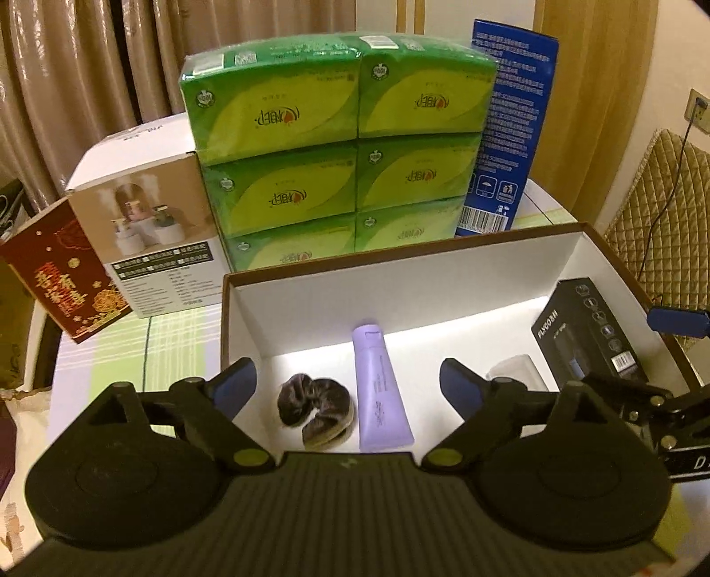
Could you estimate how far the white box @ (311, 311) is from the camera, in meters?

The camera is 0.266m from the white box @ (311, 311).

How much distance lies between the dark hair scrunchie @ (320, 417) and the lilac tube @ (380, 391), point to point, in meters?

Close to 0.058m.

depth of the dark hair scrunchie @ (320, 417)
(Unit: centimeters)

23.1cm or so.

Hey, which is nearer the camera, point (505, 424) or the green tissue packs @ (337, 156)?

Point (505, 424) is closer.

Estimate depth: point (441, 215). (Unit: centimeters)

35.9cm.

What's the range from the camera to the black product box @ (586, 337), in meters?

The black product box @ (586, 337) sits about 0.231m away.

